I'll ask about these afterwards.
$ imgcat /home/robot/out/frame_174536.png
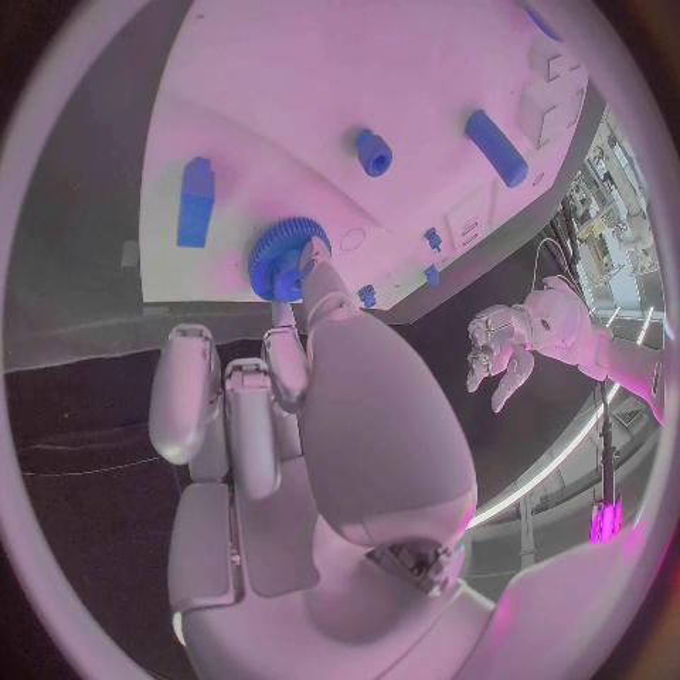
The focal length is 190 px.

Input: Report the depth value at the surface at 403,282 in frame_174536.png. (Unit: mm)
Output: 289 mm.
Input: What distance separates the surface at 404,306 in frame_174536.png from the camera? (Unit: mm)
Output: 440 mm.
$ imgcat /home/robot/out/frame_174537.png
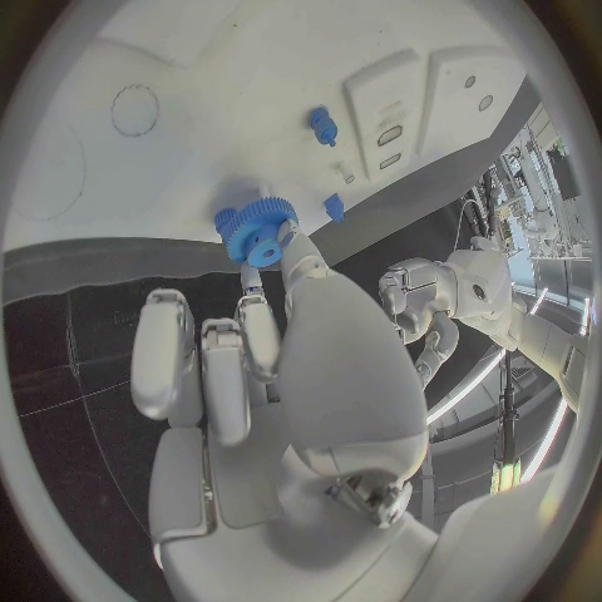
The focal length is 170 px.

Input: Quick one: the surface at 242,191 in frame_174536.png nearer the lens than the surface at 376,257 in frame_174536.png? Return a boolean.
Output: True
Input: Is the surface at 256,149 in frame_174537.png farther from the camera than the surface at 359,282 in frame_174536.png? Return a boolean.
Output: False
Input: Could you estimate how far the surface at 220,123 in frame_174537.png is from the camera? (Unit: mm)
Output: 66 mm.
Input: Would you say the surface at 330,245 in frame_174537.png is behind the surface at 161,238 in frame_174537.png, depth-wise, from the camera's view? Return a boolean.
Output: True
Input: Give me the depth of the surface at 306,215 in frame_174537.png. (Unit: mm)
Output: 208 mm.
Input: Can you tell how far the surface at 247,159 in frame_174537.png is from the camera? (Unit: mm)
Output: 98 mm.
